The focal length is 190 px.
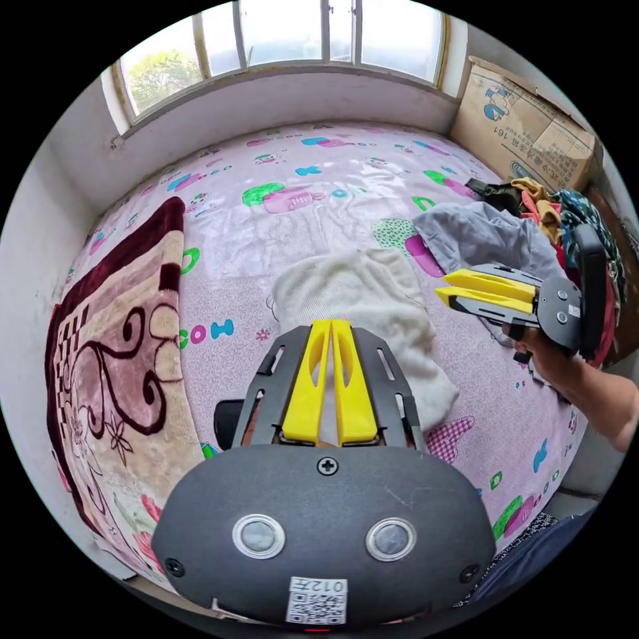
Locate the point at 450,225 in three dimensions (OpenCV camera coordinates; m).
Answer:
(0.331, -0.251, 0.374)

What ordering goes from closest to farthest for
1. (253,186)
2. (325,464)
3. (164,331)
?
(325,464) < (164,331) < (253,186)

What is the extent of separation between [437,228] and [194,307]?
60.1 centimetres

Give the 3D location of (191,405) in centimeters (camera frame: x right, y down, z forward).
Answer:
(-24.5, 15.3, 28.3)

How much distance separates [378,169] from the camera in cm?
54.8

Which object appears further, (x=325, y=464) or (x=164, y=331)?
(x=164, y=331)

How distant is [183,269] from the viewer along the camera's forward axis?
15.33 inches

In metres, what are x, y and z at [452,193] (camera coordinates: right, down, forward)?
(0.522, -0.516, 0.520)

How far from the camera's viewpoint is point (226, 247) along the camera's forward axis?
0.405 m

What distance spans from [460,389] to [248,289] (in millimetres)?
460

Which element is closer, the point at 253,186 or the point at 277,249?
the point at 277,249

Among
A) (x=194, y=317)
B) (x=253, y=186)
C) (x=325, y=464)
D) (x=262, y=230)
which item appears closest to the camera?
(x=325, y=464)

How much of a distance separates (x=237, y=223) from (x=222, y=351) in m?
0.345

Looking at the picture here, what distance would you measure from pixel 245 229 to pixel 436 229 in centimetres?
48.5

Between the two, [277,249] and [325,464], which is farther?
[277,249]

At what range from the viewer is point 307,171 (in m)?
0.535

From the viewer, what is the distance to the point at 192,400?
0.938 ft

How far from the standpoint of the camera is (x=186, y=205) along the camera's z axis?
50.2 centimetres

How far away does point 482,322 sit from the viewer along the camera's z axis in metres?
0.328

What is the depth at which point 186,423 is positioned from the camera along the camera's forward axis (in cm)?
24.7

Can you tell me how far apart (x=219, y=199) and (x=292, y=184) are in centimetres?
25.2

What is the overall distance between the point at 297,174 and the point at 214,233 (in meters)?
0.359

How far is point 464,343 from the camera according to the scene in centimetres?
31.5
